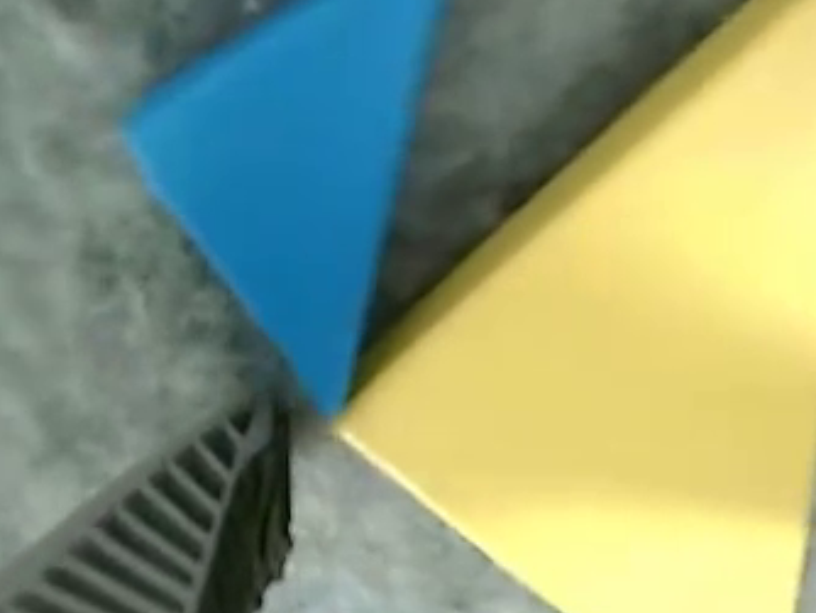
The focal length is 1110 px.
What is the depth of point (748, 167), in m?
0.10
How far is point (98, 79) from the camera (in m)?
0.10
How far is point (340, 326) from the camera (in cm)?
10.0
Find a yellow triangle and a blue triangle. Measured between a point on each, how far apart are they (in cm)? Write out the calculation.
Yellow triangle: at (660, 330), depth ≈ 10.3 cm
Blue triangle: at (306, 130), depth ≈ 9.3 cm
Gap across the image ≈ 3.7 cm
Depth gap = 10.3 - 9.3 = 1.0 cm
Distance = sqrt(gap across the image^2 + depth gap^2) = sqrt(3.7^2 + 1.0^2) = 3.8 cm
